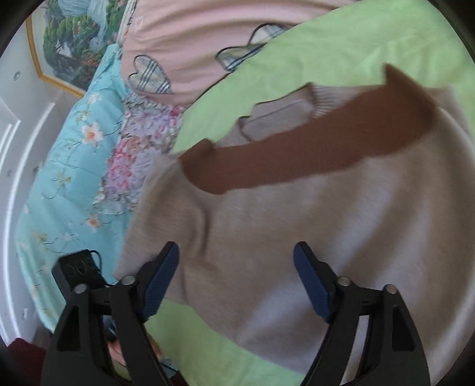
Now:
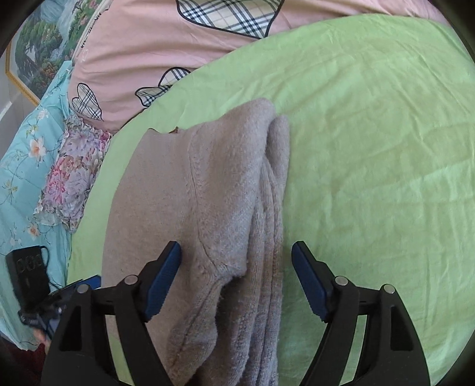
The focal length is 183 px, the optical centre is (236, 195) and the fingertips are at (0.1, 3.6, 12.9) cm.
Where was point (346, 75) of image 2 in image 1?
out of view
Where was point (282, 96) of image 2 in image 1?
[433, 63]
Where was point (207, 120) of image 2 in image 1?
[351, 76]
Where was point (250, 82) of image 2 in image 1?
[385, 41]
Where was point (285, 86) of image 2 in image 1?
[431, 52]
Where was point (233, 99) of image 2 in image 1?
[375, 56]
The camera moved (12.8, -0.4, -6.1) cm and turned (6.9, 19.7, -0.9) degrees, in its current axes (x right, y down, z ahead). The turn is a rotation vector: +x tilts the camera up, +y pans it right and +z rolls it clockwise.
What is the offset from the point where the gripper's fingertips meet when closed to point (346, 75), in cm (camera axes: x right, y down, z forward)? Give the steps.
In image 1: out of view, so can't triangulate
Depth ≈ 15.9 cm
Right of the camera ≈ 13.6 cm
Down from the camera ≈ -14.7 cm
From the fingertips = (right, down, depth) - fingertips = (13.6, -14.7, 15.9) - (0.1, 3.6, 12.9) = (13.5, -18.3, 3.0) cm
Between the fingers? no
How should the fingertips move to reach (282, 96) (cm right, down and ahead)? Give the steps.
In image 1: (433, 63)
Lens distortion: too large to triangulate
Depth ≈ 21.0 cm
Right of the camera ≈ 6.1 cm
Down from the camera ≈ -12.9 cm
From the fingertips = (right, down, depth) - fingertips = (6.1, -12.9, 21.0) - (0.1, 3.6, 12.9) = (6.0, -16.5, 8.1) cm
Between the fingers? no
